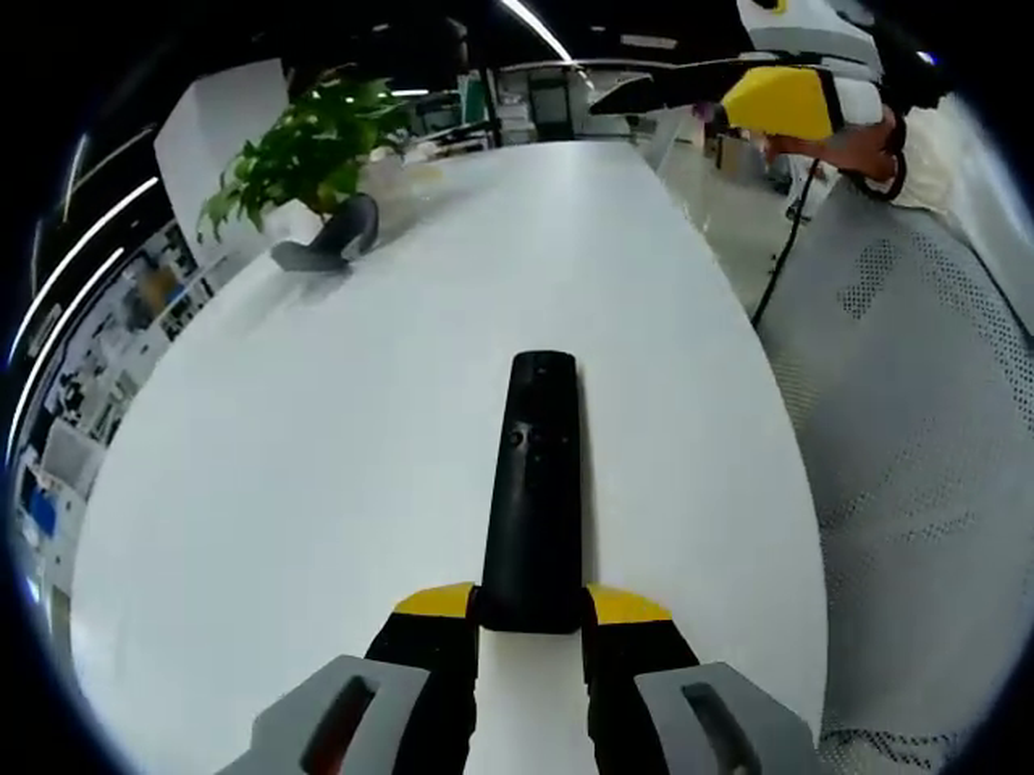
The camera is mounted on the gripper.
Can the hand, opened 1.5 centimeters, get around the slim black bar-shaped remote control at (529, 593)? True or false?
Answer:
False
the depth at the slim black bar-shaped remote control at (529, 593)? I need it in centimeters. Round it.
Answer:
The slim black bar-shaped remote control at (529, 593) sits about 10 centimeters away.
